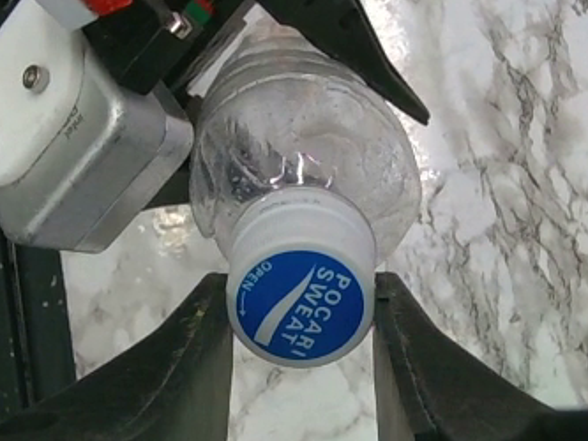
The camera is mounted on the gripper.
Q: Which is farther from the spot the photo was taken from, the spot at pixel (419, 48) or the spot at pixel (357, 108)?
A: The spot at pixel (419, 48)
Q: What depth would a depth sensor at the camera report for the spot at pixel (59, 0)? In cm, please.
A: 12.7 centimetres
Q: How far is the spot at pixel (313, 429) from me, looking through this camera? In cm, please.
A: 42.7 centimetres
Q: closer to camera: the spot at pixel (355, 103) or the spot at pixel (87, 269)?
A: The spot at pixel (355, 103)
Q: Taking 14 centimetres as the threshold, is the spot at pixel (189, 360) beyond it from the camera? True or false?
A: False
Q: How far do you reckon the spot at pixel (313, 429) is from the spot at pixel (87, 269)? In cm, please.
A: 17.3 centimetres
